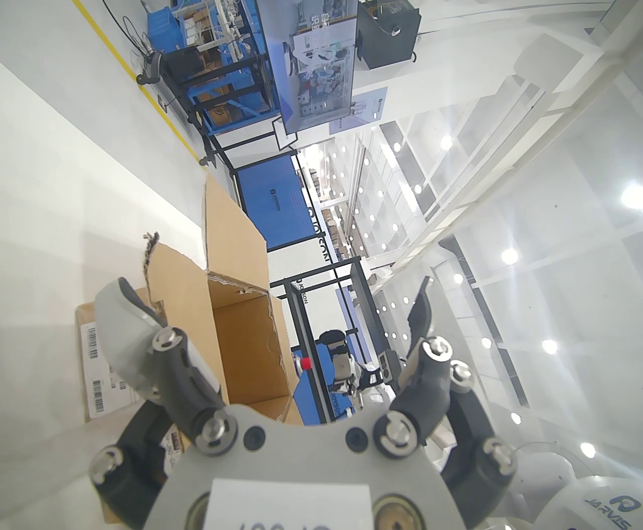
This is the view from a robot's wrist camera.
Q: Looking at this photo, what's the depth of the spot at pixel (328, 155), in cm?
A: 511.3cm, roughly.
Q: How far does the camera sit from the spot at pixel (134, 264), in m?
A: That's 0.371m.
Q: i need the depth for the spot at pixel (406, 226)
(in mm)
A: It's roughly 5649mm from the lens.
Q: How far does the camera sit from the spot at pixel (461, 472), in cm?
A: It's 6.3cm away.
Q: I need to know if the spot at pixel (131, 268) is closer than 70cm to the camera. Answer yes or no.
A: Yes
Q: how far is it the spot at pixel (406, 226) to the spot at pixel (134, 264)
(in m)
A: I get 5.977m.
